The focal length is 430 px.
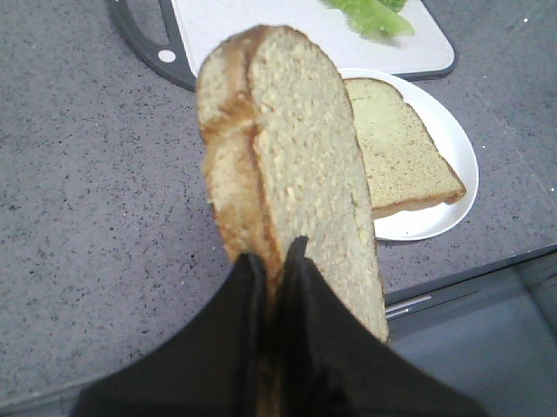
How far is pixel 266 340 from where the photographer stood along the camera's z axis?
10.8 centimetres

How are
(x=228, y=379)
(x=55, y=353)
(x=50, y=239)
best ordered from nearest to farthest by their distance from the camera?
1. (x=228, y=379)
2. (x=55, y=353)
3. (x=50, y=239)

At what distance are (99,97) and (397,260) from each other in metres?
0.279

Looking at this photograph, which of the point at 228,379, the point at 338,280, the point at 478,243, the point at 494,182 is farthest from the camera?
the point at 494,182

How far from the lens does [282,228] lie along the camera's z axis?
117 mm

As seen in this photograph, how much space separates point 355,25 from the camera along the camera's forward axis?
0.468 m

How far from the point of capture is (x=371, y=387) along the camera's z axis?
6.1 centimetres

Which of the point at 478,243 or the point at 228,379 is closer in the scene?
the point at 228,379

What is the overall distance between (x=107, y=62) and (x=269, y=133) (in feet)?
1.037

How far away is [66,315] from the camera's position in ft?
0.888

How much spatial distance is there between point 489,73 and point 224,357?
0.514 meters

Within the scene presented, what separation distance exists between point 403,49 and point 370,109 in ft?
0.420

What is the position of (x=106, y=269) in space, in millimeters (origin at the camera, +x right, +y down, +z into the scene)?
(-116, 54, 290)

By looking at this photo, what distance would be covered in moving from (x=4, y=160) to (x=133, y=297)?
0.467 ft

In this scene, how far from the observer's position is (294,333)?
0.093 m

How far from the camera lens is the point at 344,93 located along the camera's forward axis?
6.74 inches

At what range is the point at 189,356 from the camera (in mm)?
69

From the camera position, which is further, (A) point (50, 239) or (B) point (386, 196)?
(B) point (386, 196)

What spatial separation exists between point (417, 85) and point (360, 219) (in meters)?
0.330

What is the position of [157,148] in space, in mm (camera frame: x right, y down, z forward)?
(-99, -33, 346)

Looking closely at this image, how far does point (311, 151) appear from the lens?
0.139m

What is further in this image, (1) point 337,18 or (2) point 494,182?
(1) point 337,18

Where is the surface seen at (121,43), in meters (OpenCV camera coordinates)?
(-0.145, -0.134, 0.394)
